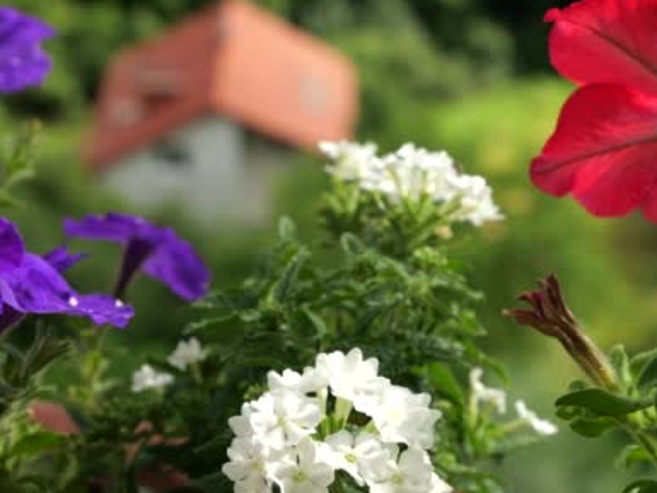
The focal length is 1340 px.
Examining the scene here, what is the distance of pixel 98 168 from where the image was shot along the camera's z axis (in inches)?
442

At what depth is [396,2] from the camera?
15.7 meters

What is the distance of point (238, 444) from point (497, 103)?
13006 millimetres

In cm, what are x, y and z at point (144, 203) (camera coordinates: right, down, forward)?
(-153, -35, 1112)

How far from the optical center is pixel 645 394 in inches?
16.5

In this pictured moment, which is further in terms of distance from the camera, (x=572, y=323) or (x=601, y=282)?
(x=601, y=282)

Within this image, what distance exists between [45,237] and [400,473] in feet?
24.5

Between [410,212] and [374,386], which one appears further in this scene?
[410,212]

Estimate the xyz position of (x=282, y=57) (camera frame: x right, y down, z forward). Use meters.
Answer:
(-0.38, -1.57, 11.15)

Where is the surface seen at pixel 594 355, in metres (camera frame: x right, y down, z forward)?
(0.09, 0.03, 0.43)

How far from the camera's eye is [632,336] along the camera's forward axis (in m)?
8.70

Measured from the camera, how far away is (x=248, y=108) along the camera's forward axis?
10919mm

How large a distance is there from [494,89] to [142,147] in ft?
15.6

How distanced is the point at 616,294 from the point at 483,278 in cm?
117

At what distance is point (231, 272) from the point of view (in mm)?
8553

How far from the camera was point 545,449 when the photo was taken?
40.0 inches

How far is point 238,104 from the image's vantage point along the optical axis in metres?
10.8

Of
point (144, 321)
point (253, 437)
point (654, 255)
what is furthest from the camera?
point (654, 255)

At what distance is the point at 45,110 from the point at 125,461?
1289 cm

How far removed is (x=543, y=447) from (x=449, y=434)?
45cm

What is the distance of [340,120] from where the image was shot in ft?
36.3

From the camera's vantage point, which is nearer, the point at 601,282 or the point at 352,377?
the point at 352,377

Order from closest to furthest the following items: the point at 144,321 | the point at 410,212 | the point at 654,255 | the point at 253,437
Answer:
the point at 253,437
the point at 410,212
the point at 144,321
the point at 654,255
